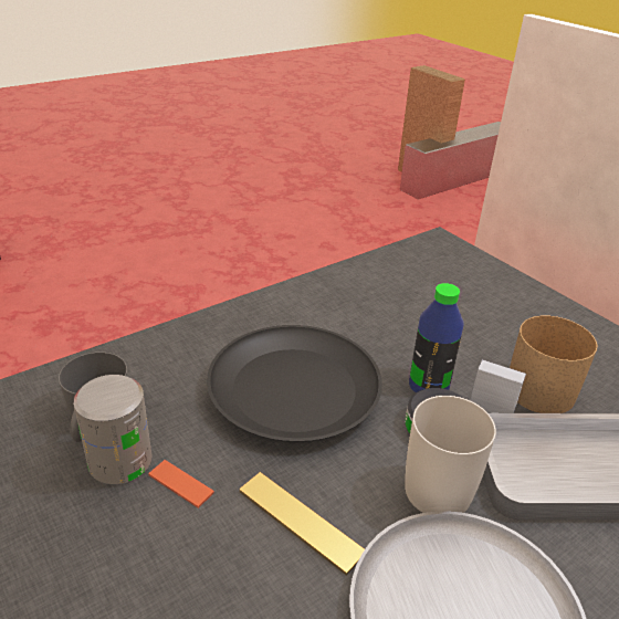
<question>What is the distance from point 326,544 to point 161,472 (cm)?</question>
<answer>21.3 centimetres</answer>
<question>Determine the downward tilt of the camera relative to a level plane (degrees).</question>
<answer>35 degrees</answer>
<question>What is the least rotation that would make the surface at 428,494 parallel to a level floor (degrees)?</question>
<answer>86 degrees</answer>
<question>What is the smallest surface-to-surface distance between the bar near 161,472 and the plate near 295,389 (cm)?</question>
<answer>8.3 centimetres</answer>
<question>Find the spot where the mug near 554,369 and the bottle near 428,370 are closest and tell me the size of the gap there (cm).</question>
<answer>7.9 centimetres</answer>
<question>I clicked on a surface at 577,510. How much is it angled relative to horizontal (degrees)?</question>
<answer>90 degrees</answer>
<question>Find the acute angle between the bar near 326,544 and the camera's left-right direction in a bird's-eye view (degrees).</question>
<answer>41 degrees</answer>
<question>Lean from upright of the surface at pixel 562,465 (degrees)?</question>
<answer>90 degrees</answer>
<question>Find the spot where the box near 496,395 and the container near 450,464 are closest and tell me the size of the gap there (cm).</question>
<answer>10.4 centimetres</answer>
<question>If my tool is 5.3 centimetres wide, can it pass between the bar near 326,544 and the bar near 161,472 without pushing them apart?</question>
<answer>No</answer>
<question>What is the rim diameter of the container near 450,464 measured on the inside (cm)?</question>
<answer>8.5 centimetres</answer>
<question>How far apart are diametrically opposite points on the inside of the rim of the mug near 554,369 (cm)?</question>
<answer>9.7 centimetres</answer>
